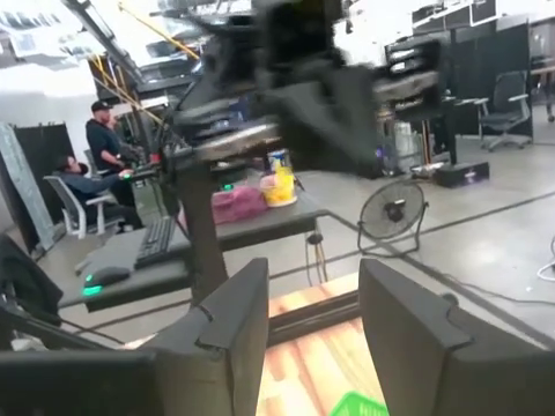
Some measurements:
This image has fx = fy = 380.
Range to the spot at pixel (13, 39)?
4.52 m
Pick the farther one: the spot at pixel (382, 363) or the spot at pixel (547, 67).
The spot at pixel (547, 67)
distance camera the spot at pixel (239, 370)
0.06 m
If you stretched a string from the spot at pixel (154, 316) straight to the spot at pixel (382, 363), how long would it be?
2.95 m
I want to know how far the spot at pixel (330, 30) is from the camera.
0.25 m
Depth ordering question: the spot at pixel (154, 316) in front of the spot at pixel (1, 52) relative to the camera? Answer yes or no.
Yes
Q: distance between the spot at pixel (330, 30) and the spot at pixel (239, 370)?
0.24 m
